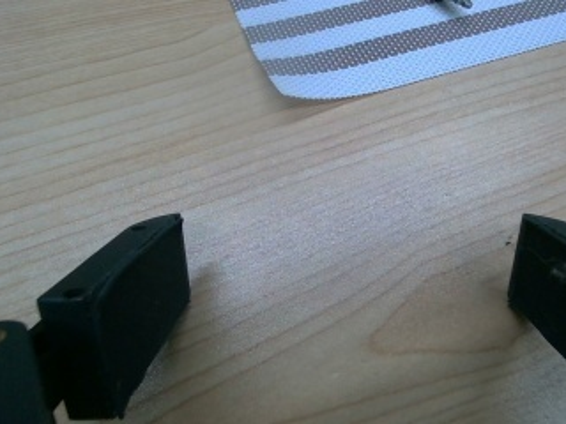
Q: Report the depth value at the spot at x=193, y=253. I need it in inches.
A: Approx. 4 inches
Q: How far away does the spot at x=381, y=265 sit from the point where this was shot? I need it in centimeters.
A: Approx. 10 centimeters
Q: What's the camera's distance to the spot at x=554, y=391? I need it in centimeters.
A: Approx. 9 centimeters
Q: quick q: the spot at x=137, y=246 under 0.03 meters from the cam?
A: No
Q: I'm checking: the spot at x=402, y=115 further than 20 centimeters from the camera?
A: No
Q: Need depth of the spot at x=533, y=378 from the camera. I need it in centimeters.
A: Approx. 9 centimeters
